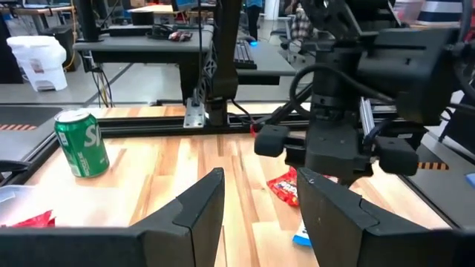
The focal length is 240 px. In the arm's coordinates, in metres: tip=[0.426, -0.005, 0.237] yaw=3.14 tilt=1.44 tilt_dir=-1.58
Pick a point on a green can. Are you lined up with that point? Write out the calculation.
Green can: pixel (76, 126)
Spot straight below the gripper: below the picture
Offset right in the picture ≈ -0.281 m
Offset up in the picture ≈ 0.275 m
Picture right, in the arm's axes = (cos(yaw), sin(yaw)) = (cos(3.14), sin(3.14)) = (-1.000, 0.002)
Picture up, in the arm's axes = (-sin(yaw), cos(yaw)) = (-0.002, -1.000)
Move = offset right × picture right + offset up × picture up = -0.281 × (-1.000, 0.002) + 0.275 × (-0.002, -1.000) = (0.280, -0.276) m
Target = tip + move = (0.426, -0.005) + (0.280, -0.276) = (0.706, -0.281) m
Distance to move = √(0.280² + (-0.276)²) = 0.393 m
Lined up (within 0.02 m)? 0.393 ≥ 0.02, so no
